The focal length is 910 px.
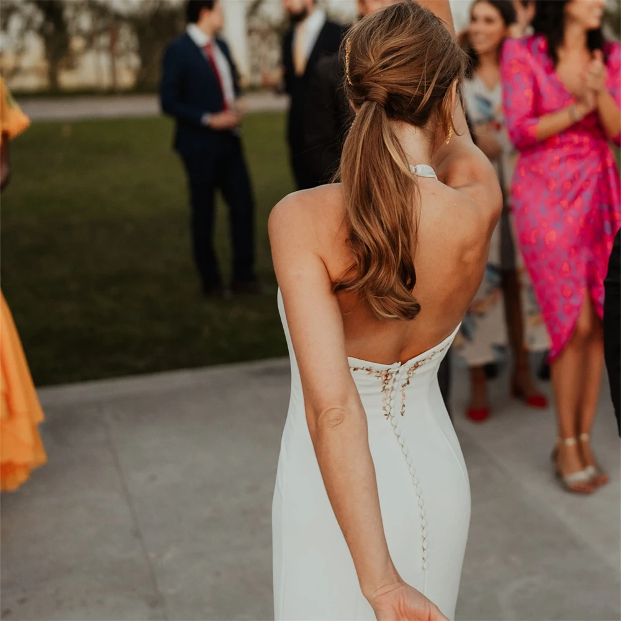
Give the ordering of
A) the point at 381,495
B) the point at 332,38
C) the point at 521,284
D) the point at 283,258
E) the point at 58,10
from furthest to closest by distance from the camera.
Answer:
the point at 58,10 > the point at 332,38 > the point at 521,284 > the point at 381,495 > the point at 283,258

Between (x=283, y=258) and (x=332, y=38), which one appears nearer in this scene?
(x=283, y=258)

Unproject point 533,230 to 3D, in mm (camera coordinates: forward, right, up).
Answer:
(3701, 913, 329)

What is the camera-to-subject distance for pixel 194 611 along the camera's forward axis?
297cm

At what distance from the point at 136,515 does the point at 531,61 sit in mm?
2411

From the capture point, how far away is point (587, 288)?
367cm

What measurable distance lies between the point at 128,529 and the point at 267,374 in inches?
66.7

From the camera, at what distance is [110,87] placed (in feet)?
80.3

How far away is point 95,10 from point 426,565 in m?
23.9

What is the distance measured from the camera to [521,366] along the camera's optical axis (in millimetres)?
4605

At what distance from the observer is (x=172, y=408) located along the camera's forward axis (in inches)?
181

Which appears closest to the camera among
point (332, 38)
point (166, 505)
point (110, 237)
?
point (166, 505)

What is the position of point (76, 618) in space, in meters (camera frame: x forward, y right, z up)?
(2.94, -0.76, -1.00)

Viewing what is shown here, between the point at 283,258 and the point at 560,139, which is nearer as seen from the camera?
the point at 283,258

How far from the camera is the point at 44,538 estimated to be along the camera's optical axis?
3412 mm

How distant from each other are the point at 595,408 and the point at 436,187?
102 inches

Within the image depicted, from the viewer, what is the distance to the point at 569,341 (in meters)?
3.76

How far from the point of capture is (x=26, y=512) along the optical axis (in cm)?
360

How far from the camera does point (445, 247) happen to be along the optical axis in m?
1.60

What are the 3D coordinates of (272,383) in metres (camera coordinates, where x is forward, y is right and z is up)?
(4.89, -0.20, -0.39)

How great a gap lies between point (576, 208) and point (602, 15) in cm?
83

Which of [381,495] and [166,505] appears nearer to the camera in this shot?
[381,495]

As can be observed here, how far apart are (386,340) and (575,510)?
86.9 inches
